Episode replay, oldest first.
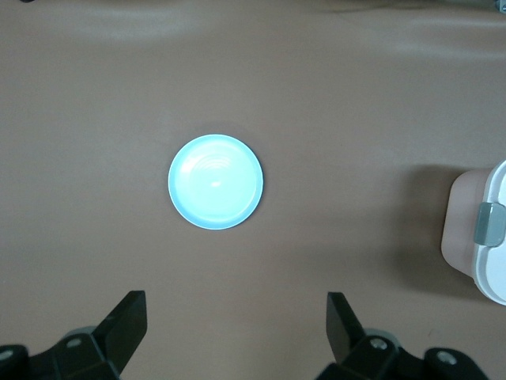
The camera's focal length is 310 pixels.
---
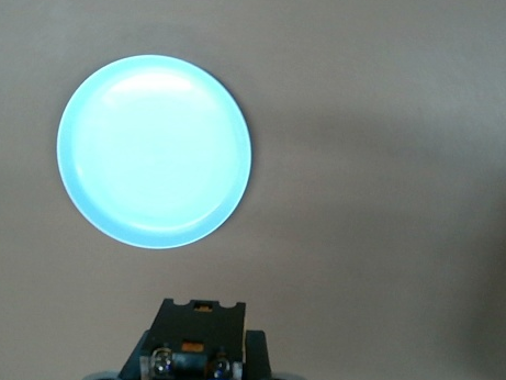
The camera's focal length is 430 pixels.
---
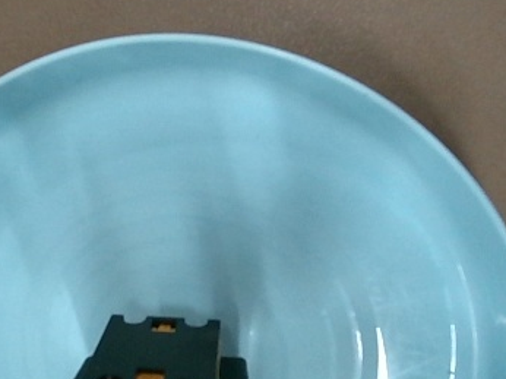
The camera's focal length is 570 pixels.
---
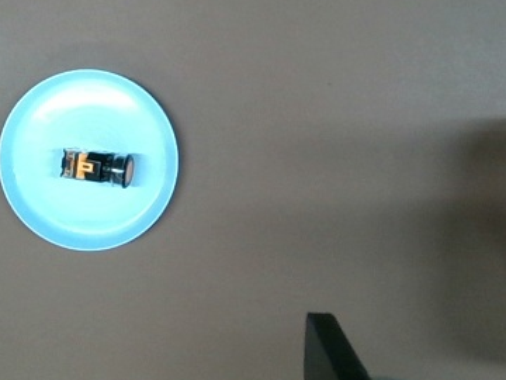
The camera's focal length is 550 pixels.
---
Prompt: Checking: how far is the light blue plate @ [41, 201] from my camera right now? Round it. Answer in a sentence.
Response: The depth of the light blue plate @ [41, 201] is 56 cm.

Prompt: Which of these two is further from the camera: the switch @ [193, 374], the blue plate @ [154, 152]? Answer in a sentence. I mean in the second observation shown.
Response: Between the switch @ [193, 374] and the blue plate @ [154, 152], the object deeper in the scene is the blue plate.

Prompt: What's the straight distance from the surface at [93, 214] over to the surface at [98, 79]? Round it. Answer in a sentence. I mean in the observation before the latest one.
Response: The actual distance between the surface at [93, 214] and the surface at [98, 79] is close to 4 cm.

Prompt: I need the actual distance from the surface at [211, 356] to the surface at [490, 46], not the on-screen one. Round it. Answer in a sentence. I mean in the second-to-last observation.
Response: A string stretched from the surface at [211, 356] to the surface at [490, 46] would measure 10 cm.

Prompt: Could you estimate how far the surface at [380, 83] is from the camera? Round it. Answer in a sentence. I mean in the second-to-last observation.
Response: The surface at [380, 83] has a depth from the camera of 15 cm.

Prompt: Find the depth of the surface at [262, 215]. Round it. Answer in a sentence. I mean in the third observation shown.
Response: The surface at [262, 215] lies at roughly 16 cm from the camera.

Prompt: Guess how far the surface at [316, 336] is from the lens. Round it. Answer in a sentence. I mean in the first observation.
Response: The surface at [316, 336] is at a depth of 62 cm.

